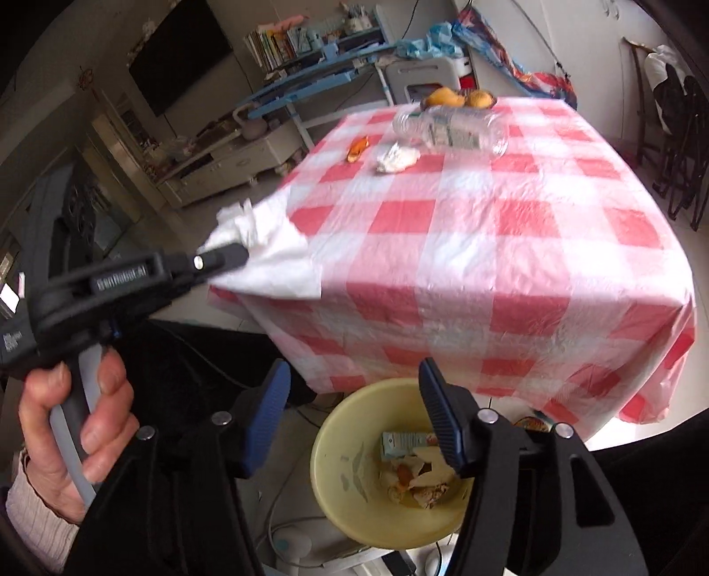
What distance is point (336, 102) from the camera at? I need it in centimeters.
The camera is 131.9 cm from point (336, 102).
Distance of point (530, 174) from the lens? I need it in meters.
0.216 m.
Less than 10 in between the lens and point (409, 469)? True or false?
false
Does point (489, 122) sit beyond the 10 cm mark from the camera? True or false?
true
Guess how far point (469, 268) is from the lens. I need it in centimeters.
The depth is 17.6 cm.
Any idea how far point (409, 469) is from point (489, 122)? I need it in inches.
19.9 in or so.
